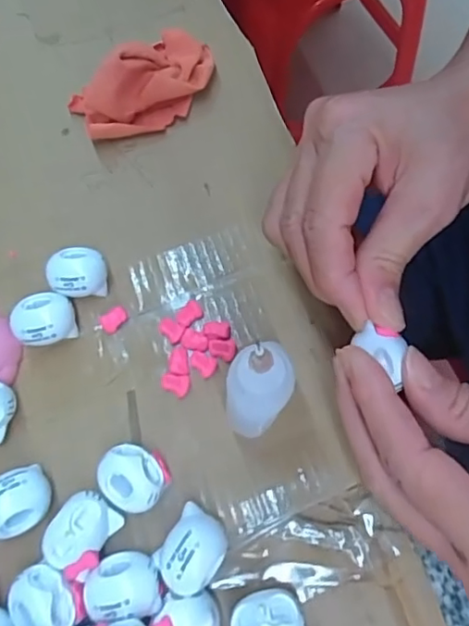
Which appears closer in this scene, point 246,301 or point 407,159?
point 407,159

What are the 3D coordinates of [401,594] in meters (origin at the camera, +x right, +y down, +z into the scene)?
(0.064, 0.103, 0.238)

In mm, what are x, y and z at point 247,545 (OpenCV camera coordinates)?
(6, 86, 241)

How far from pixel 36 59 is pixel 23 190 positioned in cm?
7.9

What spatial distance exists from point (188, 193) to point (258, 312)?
0.069 m

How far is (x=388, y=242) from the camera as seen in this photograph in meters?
0.210

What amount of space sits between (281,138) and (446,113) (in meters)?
0.098

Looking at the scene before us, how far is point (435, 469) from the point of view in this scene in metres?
0.181

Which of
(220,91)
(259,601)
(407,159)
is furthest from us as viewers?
(220,91)

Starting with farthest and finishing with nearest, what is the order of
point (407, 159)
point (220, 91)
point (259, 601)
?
point (220, 91) > point (259, 601) > point (407, 159)

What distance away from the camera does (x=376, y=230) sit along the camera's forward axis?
21.1cm

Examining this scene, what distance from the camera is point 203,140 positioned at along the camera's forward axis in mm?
282

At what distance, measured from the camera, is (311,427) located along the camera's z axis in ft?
0.826

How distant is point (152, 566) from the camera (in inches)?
9.05

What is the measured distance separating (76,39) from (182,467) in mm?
232

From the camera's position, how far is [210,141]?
11.11 inches

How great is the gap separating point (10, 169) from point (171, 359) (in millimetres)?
131

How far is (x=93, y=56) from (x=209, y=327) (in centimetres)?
16.7

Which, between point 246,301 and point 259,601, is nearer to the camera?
point 259,601

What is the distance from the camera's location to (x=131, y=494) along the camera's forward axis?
22.9cm

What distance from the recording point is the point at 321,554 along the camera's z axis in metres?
0.241

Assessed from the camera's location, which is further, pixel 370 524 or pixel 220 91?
pixel 220 91

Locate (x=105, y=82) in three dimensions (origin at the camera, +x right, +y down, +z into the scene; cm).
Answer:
(-6.2, -11.3, 26.3)
